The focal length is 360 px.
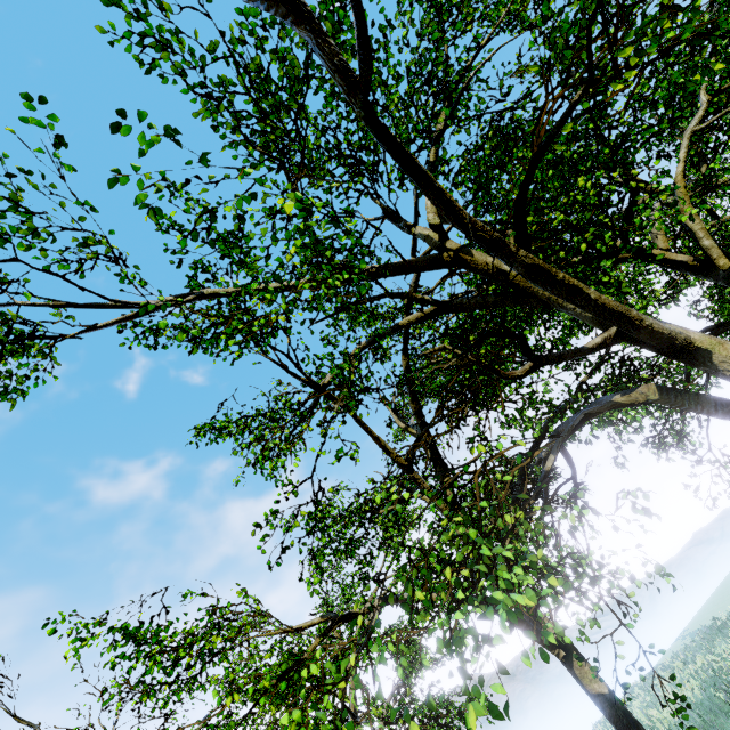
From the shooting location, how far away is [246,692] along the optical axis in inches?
630

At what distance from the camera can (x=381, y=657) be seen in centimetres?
420

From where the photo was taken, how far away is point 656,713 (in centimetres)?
2383

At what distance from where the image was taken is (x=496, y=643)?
11.3 feet

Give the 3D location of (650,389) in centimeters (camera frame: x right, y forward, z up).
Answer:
(442, 564, -38)

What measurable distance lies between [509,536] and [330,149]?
9.28 metres

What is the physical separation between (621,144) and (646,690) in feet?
146

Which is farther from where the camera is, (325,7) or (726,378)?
(325,7)

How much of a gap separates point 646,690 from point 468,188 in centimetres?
4556

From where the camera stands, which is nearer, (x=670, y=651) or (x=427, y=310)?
(x=427, y=310)

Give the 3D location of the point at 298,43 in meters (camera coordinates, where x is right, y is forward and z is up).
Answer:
(-1.23, 6.75, 5.94)

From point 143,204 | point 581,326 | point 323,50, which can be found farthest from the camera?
point 581,326

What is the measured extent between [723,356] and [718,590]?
80.3m

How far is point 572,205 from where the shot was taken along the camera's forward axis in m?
7.81

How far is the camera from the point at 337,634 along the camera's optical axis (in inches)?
782

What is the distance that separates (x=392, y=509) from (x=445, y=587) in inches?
339

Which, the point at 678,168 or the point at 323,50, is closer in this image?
the point at 323,50

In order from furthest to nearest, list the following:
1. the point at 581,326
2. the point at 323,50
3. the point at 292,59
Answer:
1. the point at 581,326
2. the point at 292,59
3. the point at 323,50

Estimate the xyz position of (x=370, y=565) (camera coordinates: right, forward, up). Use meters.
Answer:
(0.19, 13.86, -7.60)

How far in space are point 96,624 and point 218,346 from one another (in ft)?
22.5

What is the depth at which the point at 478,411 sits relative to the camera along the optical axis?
11.3m

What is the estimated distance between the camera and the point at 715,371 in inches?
184

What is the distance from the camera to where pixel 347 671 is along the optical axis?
795 centimetres
